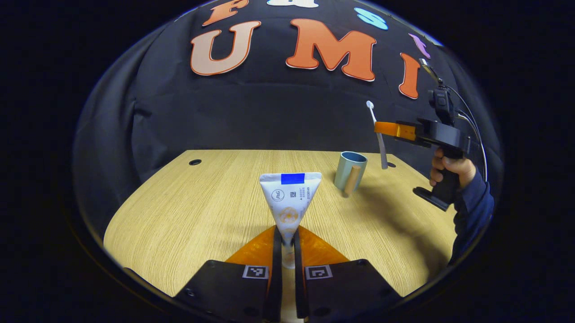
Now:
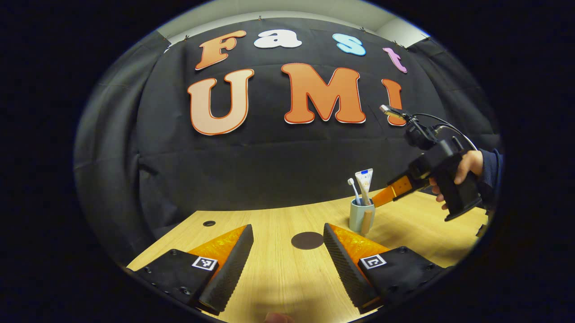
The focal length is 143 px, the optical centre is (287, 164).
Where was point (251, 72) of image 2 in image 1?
[258, 23]
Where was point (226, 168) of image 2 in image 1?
[220, 105]
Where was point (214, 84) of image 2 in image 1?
[218, 34]
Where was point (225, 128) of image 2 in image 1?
[223, 68]
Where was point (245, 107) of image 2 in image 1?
[246, 50]
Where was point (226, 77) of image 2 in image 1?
[231, 28]
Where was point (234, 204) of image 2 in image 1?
[224, 139]
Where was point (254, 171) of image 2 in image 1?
[246, 109]
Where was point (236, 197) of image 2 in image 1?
[226, 132]
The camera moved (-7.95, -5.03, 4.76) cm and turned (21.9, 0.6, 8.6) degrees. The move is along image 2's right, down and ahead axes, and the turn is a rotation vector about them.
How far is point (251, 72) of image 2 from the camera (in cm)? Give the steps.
In image 1: (258, 23)
Lens distortion: too large to triangulate
Depth by eye ≈ 49.8 cm
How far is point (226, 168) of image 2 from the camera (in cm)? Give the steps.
In image 1: (220, 105)
Lens distortion: too large to triangulate
Depth by eye ≈ 60.8 cm
